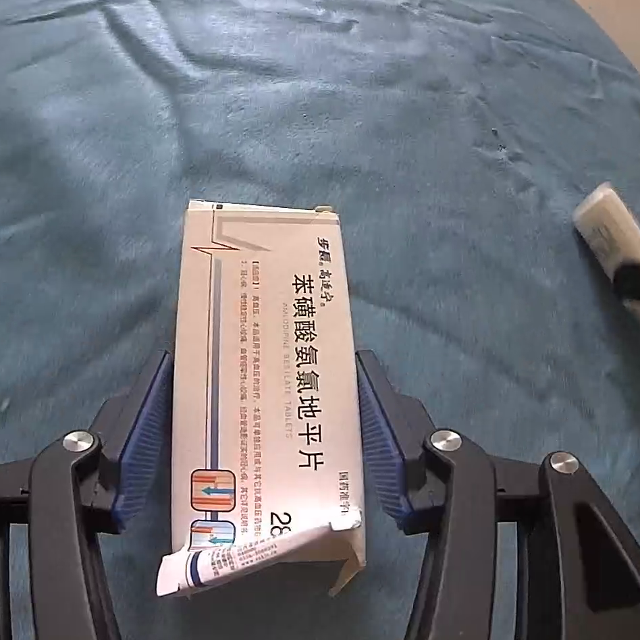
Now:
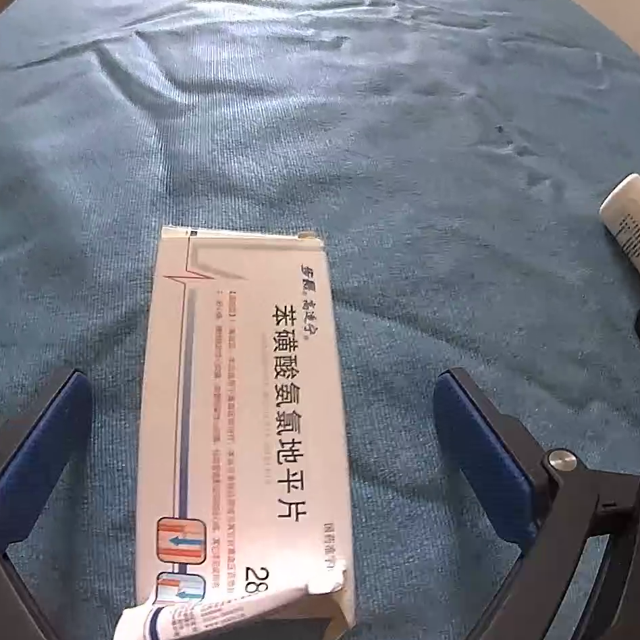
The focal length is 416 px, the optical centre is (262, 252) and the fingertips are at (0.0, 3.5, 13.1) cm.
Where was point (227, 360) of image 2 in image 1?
[252, 326]
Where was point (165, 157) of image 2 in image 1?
[179, 134]
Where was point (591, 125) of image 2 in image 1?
[581, 136]
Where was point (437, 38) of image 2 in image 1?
[443, 31]
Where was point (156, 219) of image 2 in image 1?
[173, 199]
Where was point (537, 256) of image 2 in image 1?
[517, 260]
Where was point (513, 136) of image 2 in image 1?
[507, 141]
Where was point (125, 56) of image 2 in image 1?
[133, 19]
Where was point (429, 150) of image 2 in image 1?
[429, 148]
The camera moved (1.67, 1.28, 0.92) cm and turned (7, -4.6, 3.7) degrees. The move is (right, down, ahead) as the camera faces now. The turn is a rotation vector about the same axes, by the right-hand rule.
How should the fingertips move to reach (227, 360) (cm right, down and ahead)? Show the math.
Match in image 1: (252, 326)
Lens distortion: small
Corrected for the turn = (252, 326) rotated by (-7, 4.6, -3.7) degrees = (292, 379)
Parallax in x = 292 − 227 = 65 px
Pixels from centre = 292 − 262 = 30 px
Depth = (focal length × move right − pixels from centre × move ahead) / parallax = (416 × 1.67 − 30 × 0.92) / 65 = (694.72 − 27.6) / 65 = 667.12 / 65 = 10.3 cm
Right of the camera = (x − centre x) × depth / focal length = (227 − 262) × 10.3 / 416 = -0.9 cm
Down from the camera = (y − centre y) × depth / focal length = (360 − 252) × 10.3 / 416 = 2.7 cm
Offset = (right, down, depth) − fingertips = (-0.9, 2.7, 10.3) − (0.0, 3.5, 13.1) = (-0.9, -0.8, -2.8) cm
Between the fingers? maybe
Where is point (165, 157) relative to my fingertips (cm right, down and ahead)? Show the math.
Match in image 1: (179, 134)
Lens distortion: small
Corrected for the turn = (179, 134) rotated by (-7, 4.6, -3.7) degrees = (209, 193)
Parallax in x = 209 − 165 = 44 px
Pixels from centre = 209 − 262 = -53 px
Depth = (focal length × move right − pixels from centre × move ahead) / parallax = (416 × 1.67 − (-53) × 0.92) / 44 = (694.72 − (-48.76)) / 44 = 743.48 / 44 = 16.9 cm
Right of the camera ≈ -4.1 cm
Down from the camera ≈ -4.0 cm
Offset = (right, down, depth) − fingertips = (-4.1, -4.0, 16.9) − (0.0, 3.5, 13.1) = (-4.1, -7.5, 3.8) cm
Between the fingers? no
